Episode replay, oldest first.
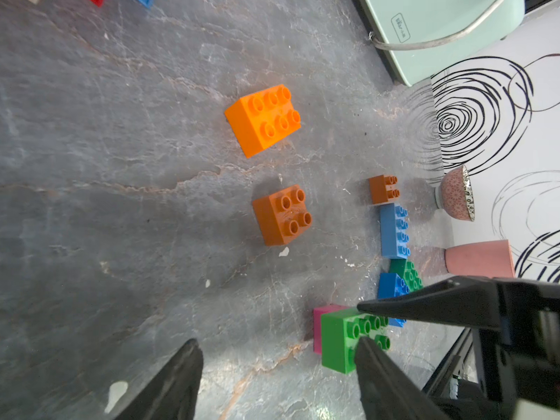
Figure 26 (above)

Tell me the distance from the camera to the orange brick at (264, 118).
0.155m
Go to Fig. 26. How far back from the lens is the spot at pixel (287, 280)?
0.175m
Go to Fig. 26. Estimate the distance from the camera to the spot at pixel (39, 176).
0.089m
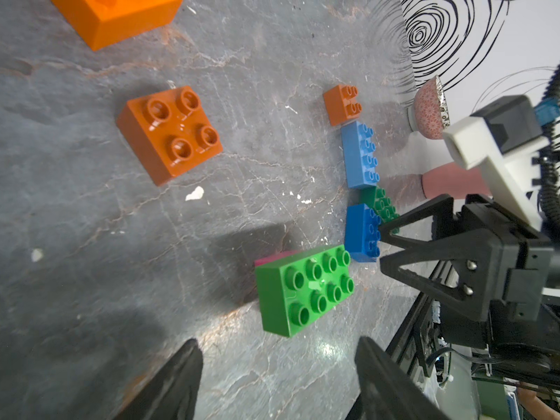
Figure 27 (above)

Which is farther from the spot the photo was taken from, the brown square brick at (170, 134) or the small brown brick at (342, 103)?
the small brown brick
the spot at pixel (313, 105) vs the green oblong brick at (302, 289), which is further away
the spot at pixel (313, 105)
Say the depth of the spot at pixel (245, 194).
0.150m
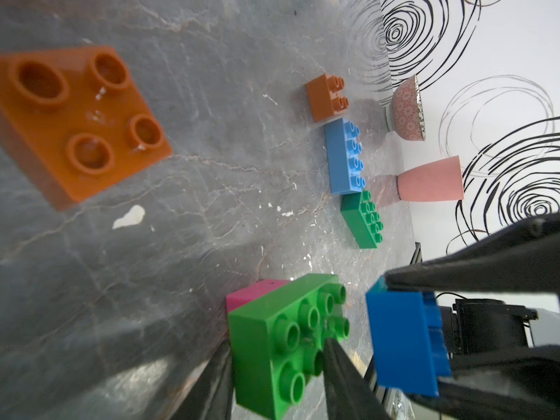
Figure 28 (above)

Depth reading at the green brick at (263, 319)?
0.078m
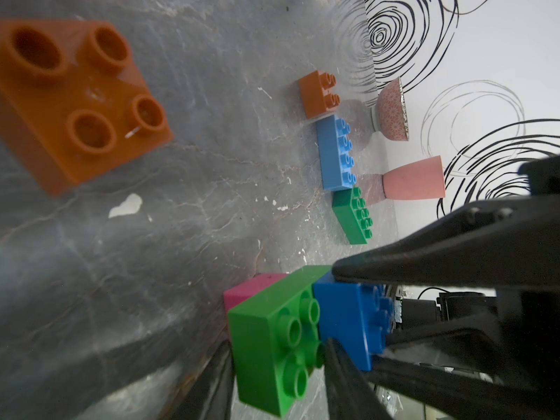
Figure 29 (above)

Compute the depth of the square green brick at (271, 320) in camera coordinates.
0.076m
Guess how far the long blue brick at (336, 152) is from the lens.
0.220m
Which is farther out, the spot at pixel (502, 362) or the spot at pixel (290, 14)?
the spot at pixel (290, 14)
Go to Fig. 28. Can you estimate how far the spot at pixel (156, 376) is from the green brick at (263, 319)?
0.045m
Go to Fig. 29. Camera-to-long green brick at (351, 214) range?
0.241m
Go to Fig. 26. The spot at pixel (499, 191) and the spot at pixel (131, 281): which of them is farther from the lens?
the spot at pixel (499, 191)
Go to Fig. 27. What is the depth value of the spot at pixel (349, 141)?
0.253m
